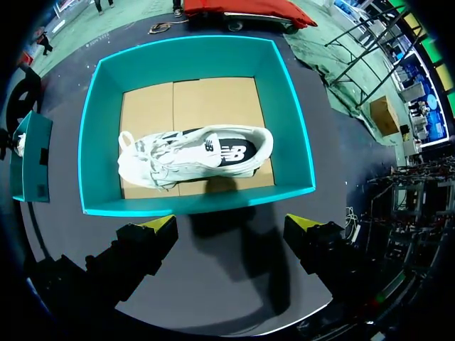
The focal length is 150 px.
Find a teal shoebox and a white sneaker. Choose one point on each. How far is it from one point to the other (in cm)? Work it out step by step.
Teal shoebox: at (187, 58), depth ≈ 25.2 cm
White sneaker: at (163, 159), depth ≈ 22.2 cm
Difference in the image plane ≈ 21.5 cm
Depth difference = 25.2 - 22.2 = 3.0 cm
Straight-line distance = √(difference in the image plane² + depth difference²) = √(21.5² + 3.0²) = 21.7 cm
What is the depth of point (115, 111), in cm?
26.5
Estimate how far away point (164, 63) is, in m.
0.248
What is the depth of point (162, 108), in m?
0.309
